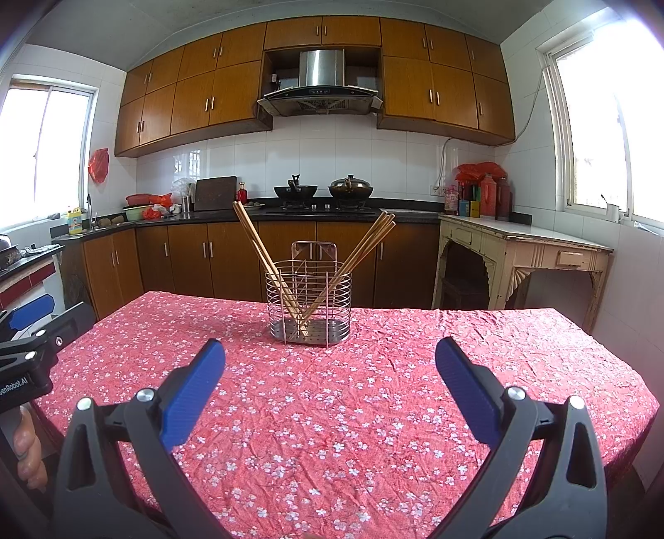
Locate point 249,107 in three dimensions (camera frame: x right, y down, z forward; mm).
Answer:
(-596, -1191, 1513)

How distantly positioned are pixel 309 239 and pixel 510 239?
1139 millimetres

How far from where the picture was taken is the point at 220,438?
0.224 metres

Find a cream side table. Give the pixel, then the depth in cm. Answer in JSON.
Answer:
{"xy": [523, 249], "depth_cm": 71.5}

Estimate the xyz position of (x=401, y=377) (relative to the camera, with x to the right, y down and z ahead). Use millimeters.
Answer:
(105, 160, 348)

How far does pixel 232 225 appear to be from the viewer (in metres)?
1.561

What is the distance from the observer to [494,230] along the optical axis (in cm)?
78.7

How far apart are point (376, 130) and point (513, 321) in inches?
73.61

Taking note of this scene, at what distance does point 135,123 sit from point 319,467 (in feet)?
8.953

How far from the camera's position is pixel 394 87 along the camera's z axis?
1419mm

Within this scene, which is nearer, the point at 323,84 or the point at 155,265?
the point at 323,84

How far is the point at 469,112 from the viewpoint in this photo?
4.673 feet

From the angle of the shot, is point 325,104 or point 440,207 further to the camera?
point 440,207

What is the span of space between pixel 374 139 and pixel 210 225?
1.439m

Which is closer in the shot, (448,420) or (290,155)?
(448,420)

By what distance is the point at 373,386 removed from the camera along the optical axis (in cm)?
33.2

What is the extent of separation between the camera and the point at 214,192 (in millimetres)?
1993

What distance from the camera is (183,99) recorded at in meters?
1.486
